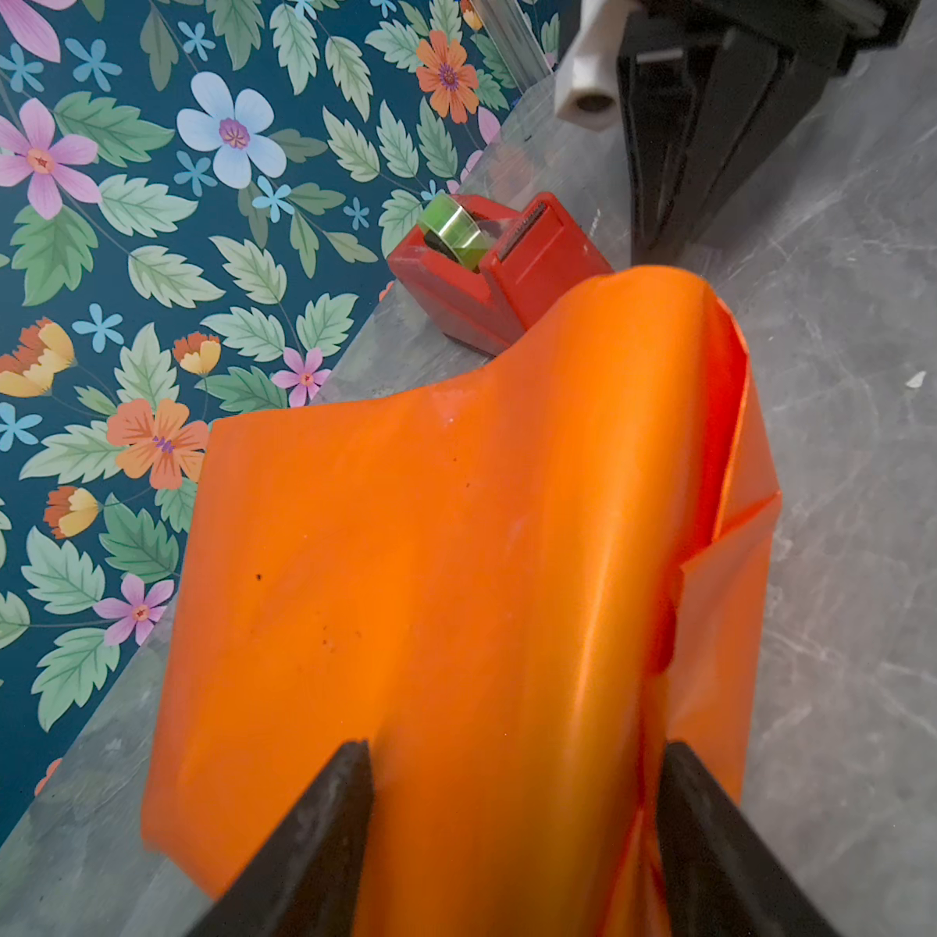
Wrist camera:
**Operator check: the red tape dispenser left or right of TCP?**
Left

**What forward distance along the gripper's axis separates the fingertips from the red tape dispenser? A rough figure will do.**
19 cm

